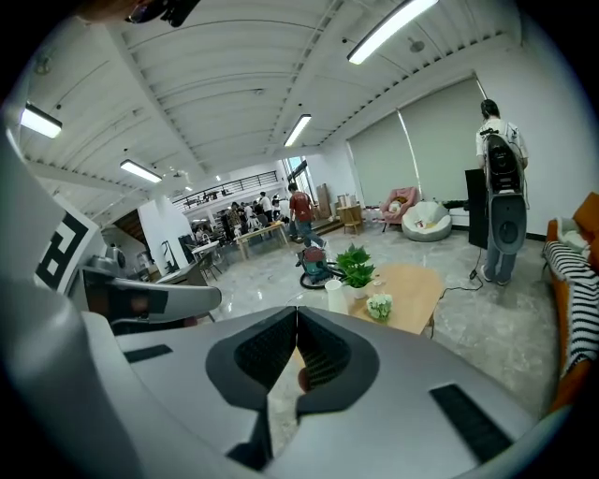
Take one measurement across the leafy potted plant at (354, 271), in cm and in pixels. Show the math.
True span ~ 15.7 cm
Endpoints: (345, 275), (371, 265)
Span in pixels = sqrt((371 - 345)**2 + (275 - 265)**2) = 28 px
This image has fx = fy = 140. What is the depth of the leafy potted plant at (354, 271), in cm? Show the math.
Depth = focal length * true span / span in pixels = 140 * 15.7 / 28 = 78.5 cm
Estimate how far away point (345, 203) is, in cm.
322.3
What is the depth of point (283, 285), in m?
2.103
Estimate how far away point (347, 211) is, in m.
3.353
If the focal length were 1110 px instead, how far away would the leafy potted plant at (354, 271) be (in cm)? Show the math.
Depth = focal length * true span / span in pixels = 1110 * 15.7 / 28 = 622.4 cm
